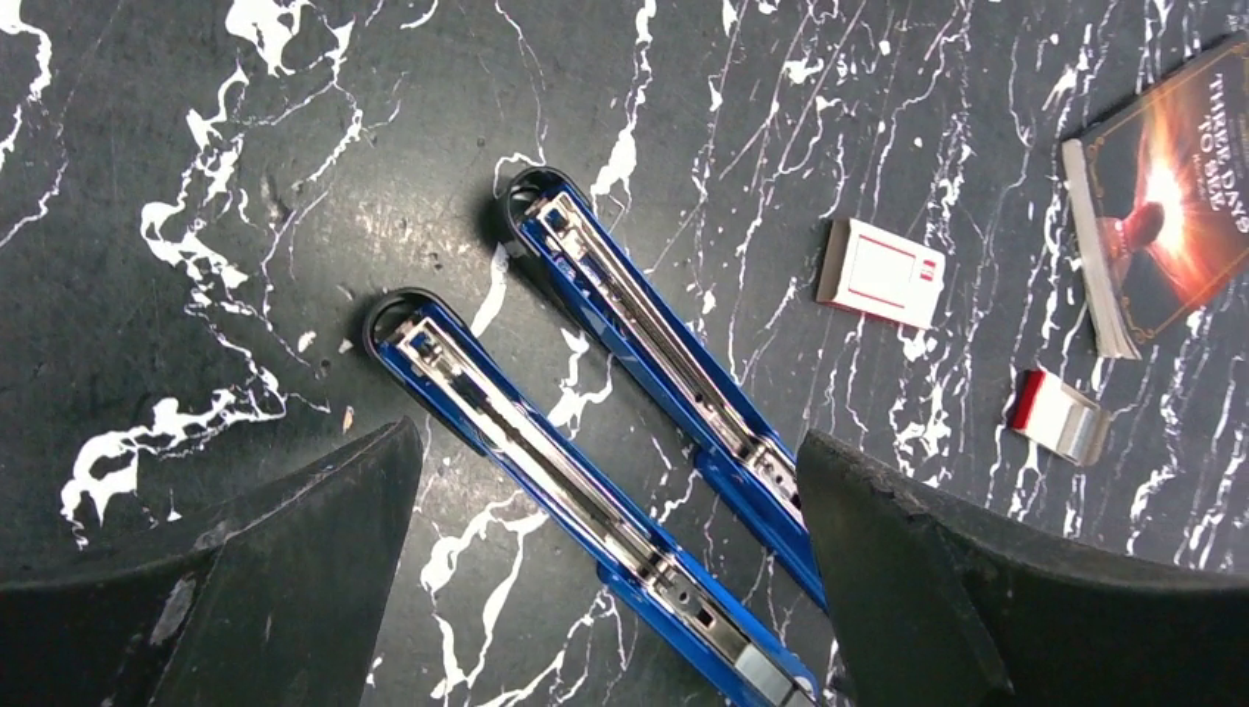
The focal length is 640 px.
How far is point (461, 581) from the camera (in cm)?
23.5
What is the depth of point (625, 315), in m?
0.22
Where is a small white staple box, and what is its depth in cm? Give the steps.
Location: (882, 273)
Edges: (873, 314), (893, 234)
Size in pixels = √((893 - 873)² + (314 - 234)²) = 82 px
Actual size ≈ 3.9 cm
Depth = focal length · actual size / size in pixels = 640 · 3.9 / 82 = 30.4 cm
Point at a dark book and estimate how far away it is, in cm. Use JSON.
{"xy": [1155, 162], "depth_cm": 39.8}
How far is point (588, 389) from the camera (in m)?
0.25
